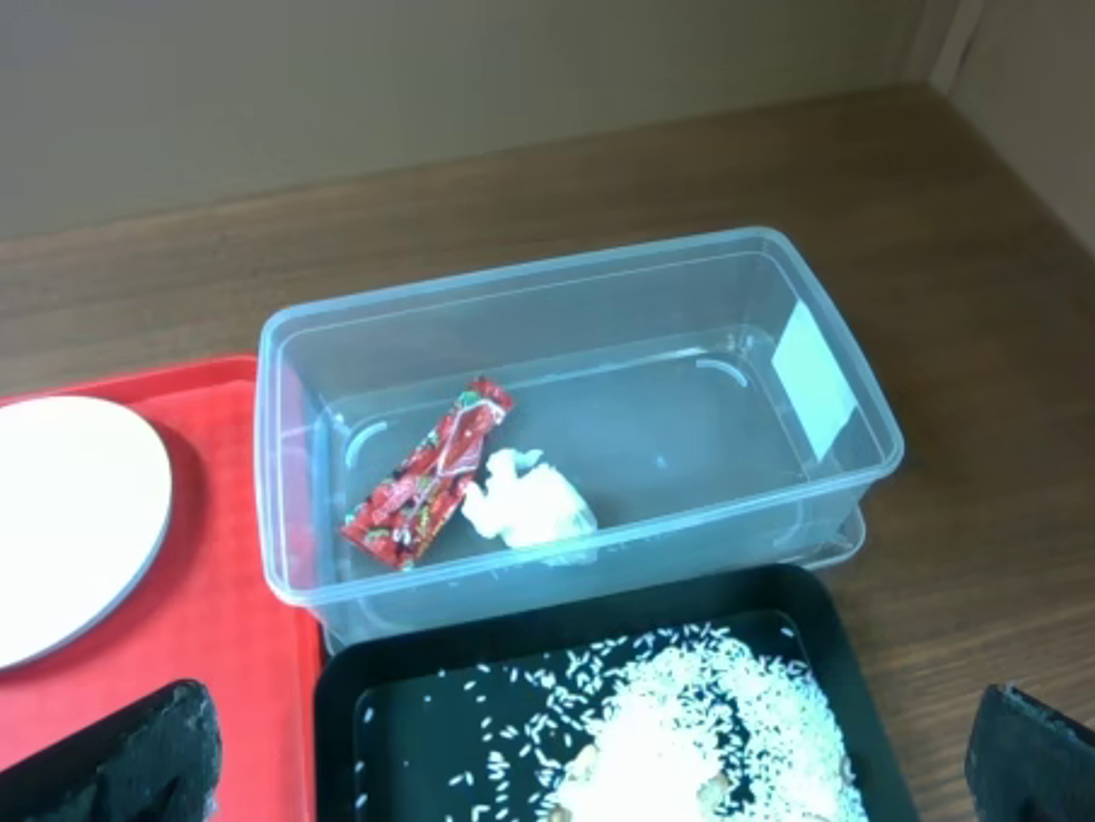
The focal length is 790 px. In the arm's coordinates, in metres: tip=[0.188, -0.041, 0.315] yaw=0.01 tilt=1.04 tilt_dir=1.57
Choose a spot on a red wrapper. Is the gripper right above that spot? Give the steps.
Red wrapper: pixel (392, 528)
Where the gripper would land: below the picture
Offset right in the picture ~ -0.112 m
Offset up in the picture ~ 0.189 m
Picture right, in the arm's axes = (cos(yaw), sin(yaw)) = (cos(0.01), sin(0.01)) = (1.000, 0.010)
Picture up, in the arm's axes = (-sin(yaw), cos(yaw)) = (-0.010, 1.000)
Move = offset right * picture right + offset up * picture up = -0.112 * (1.000, 0.010) + 0.189 * (-0.010, 1.000) = (-0.114, 0.188) m
Goal = tip + move = (0.188, -0.041) + (-0.114, 0.188) = (0.074, 0.147) m
Distance to move = sqrt((-0.114)**2 + 0.188**2) = 0.220 m
Lined up (within 0.02 m)? 0.220 >= 0.02, so no
